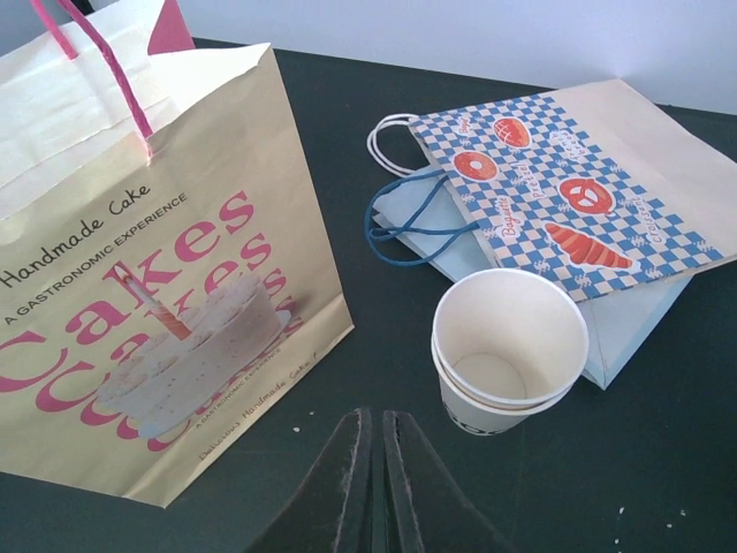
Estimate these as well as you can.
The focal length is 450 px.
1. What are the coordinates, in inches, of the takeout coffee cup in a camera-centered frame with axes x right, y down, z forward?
(4.4, 2.2, 13.6)
